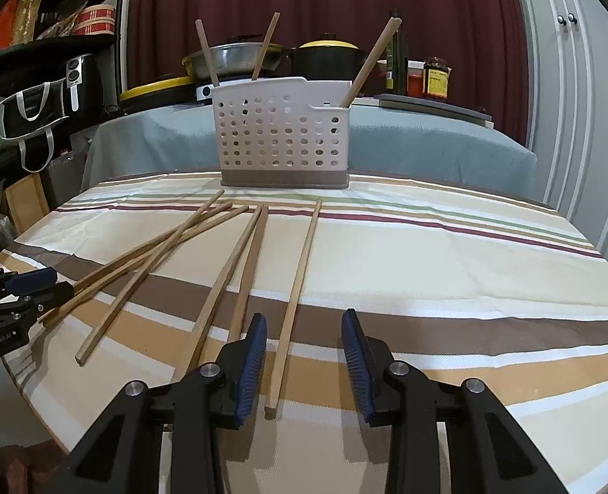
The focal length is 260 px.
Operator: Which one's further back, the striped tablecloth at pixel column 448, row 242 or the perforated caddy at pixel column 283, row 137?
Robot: perforated caddy
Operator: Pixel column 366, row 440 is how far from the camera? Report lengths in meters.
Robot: 0.084
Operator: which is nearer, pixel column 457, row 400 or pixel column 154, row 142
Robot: pixel column 457, row 400
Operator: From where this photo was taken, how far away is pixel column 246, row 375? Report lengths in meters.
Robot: 0.076
